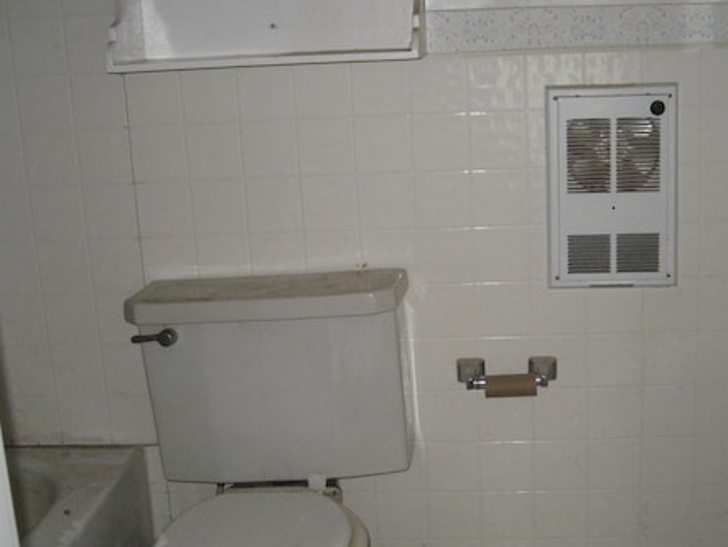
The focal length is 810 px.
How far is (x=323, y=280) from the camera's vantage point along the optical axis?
178 cm

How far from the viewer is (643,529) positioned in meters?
1.91

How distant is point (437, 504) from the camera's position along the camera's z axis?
1.95 m

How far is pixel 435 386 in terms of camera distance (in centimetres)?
189

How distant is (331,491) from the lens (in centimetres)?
177

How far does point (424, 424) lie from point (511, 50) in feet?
2.86

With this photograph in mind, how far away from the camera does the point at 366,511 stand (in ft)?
6.47

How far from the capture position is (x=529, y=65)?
1729 mm

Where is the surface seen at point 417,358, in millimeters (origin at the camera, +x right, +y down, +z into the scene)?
(125, 198, 1881)

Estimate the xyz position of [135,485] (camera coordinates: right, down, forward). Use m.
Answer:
(-0.54, 0.50, 1.96)

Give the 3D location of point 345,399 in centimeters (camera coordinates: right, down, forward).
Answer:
(-4, 27, 173)

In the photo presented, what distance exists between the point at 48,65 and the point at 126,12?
222 mm

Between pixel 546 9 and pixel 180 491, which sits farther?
pixel 180 491

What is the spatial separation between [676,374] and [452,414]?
526 millimetres

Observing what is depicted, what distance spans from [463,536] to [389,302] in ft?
2.21

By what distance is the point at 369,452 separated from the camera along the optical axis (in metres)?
1.76

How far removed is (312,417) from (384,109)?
69cm

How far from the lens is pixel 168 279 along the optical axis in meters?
1.91

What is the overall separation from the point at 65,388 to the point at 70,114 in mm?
646
